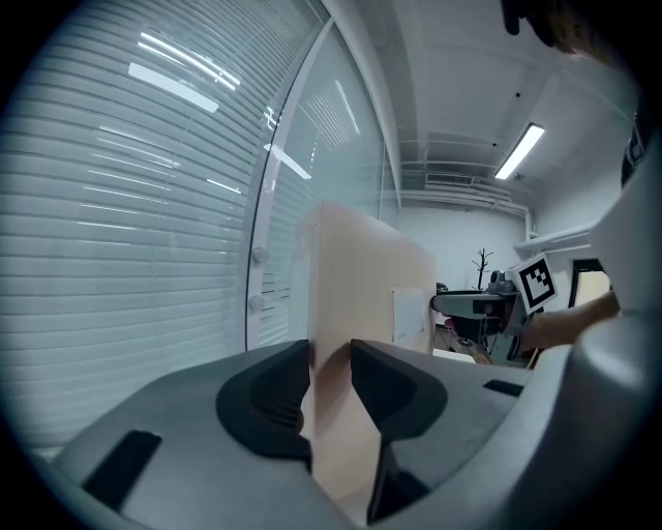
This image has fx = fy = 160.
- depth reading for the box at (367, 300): 12.2 cm
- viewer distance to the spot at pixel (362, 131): 74.5 cm
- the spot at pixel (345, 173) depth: 63.0 cm
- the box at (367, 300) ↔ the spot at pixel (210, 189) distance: 28.7 cm
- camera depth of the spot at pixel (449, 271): 302.8 cm
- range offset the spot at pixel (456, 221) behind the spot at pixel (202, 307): 278.1 cm
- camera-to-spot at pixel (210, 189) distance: 20.6 cm
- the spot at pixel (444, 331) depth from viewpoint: 268.2 cm
